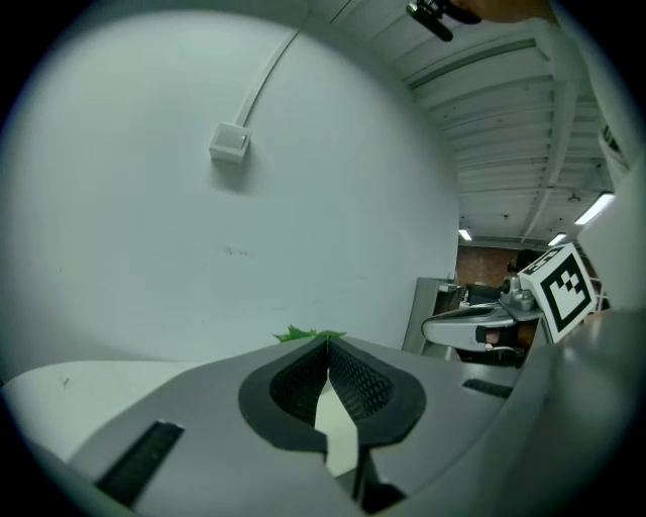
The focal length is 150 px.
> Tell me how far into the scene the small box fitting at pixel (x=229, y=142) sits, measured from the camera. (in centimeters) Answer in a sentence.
The estimated depth of the small box fitting at pixel (x=229, y=142) from the camera is 28.3 centimeters.
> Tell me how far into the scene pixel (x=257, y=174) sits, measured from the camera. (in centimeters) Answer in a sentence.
The estimated depth of pixel (x=257, y=174) from the camera is 36.8 centimeters.
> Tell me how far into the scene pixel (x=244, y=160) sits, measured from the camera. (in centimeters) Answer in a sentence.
The estimated depth of pixel (x=244, y=160) from the camera is 34.5 centimeters.
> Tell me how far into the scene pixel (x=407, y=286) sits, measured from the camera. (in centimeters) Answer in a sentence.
The estimated depth of pixel (x=407, y=286) from the camera is 79.2 centimeters.
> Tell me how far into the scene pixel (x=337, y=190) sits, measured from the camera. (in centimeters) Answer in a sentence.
The estimated depth of pixel (x=337, y=190) from the camera is 50.3 centimeters.
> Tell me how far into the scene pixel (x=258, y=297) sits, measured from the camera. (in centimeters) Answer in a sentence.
The estimated depth of pixel (x=258, y=297) from the camera is 40.1 centimeters.
